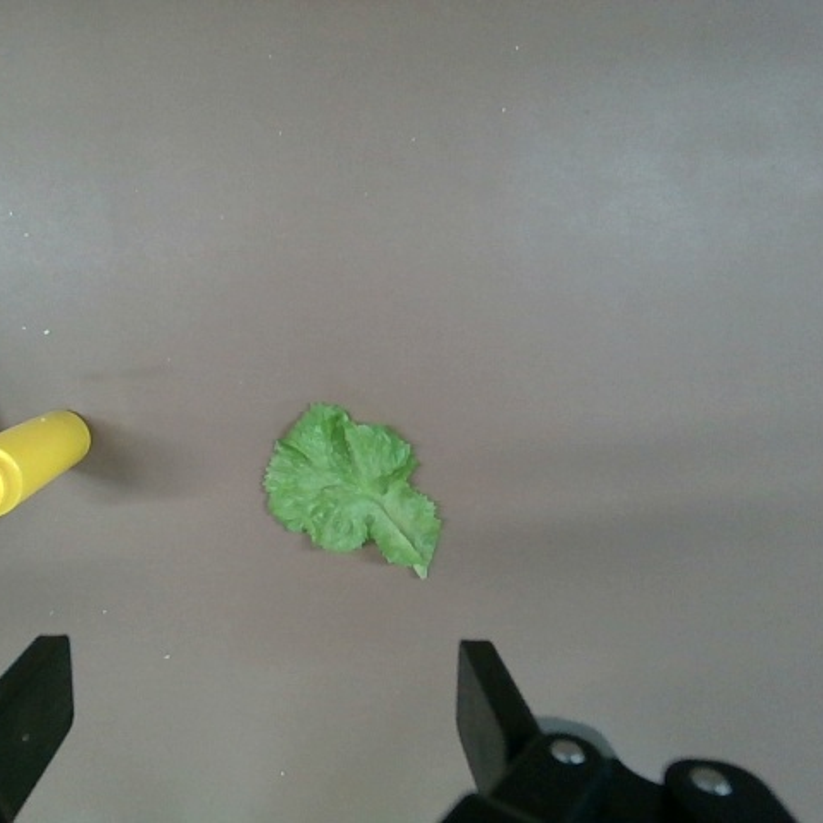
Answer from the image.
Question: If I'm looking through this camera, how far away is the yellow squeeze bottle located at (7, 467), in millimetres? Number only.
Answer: 408

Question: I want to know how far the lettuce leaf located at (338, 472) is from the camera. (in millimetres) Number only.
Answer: 540

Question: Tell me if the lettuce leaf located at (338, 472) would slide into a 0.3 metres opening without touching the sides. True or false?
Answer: True

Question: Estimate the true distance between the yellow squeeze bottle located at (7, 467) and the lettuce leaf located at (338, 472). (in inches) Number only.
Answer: 9.7

